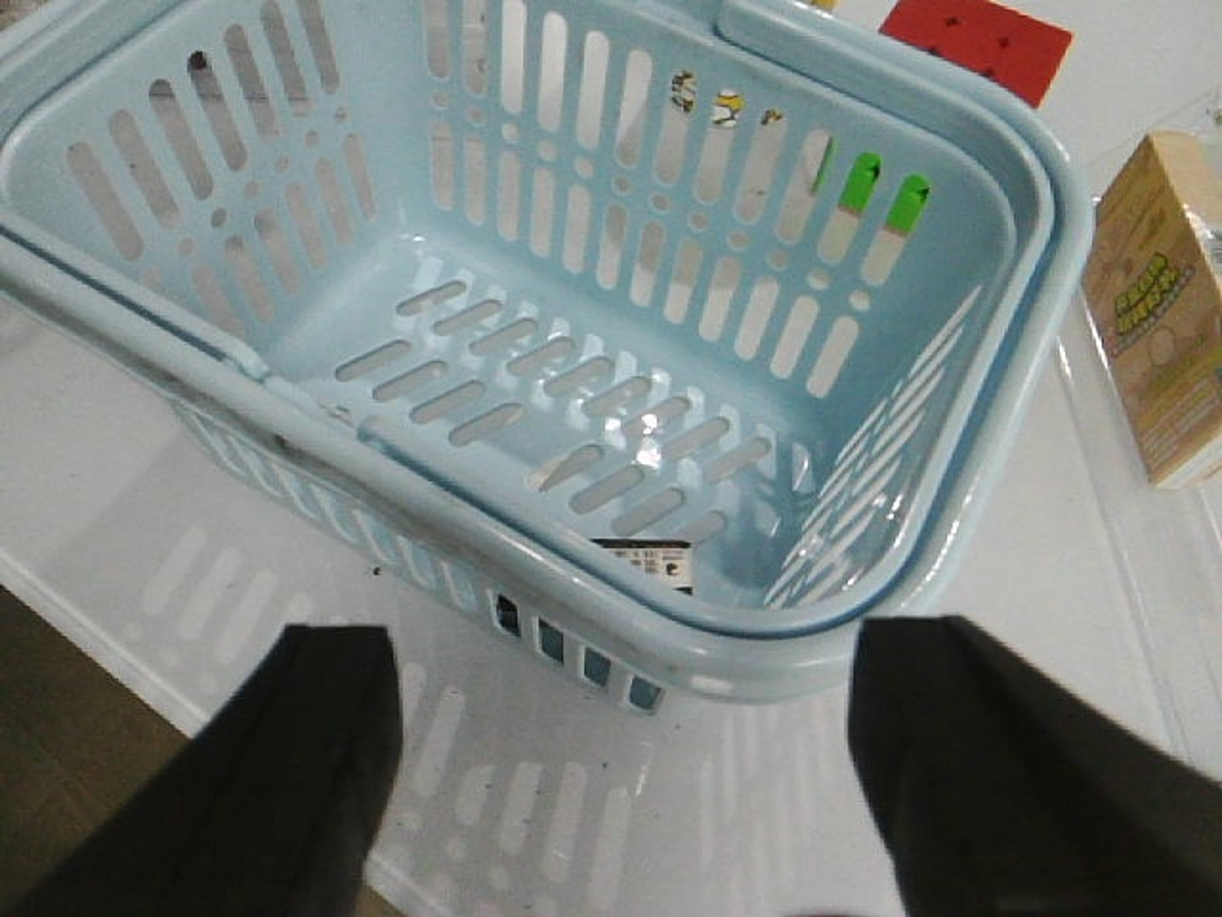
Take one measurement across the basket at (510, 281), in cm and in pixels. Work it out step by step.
Real span ~ 24.7 cm
Opposite edges: (109, 355), (1041, 355)
Span in pixels = 1041 - 109 = 932 px
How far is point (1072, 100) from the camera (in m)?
0.605
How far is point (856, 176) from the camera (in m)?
0.353
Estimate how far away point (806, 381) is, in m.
0.433
